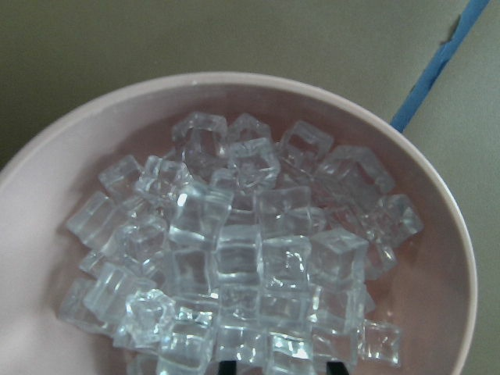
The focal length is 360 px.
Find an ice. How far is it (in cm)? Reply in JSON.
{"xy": [380, 337], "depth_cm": 18.0}
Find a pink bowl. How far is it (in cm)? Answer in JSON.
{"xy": [427, 296], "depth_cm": 16.7}
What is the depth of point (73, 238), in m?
0.187
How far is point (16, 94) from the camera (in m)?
0.204
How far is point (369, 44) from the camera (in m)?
0.211
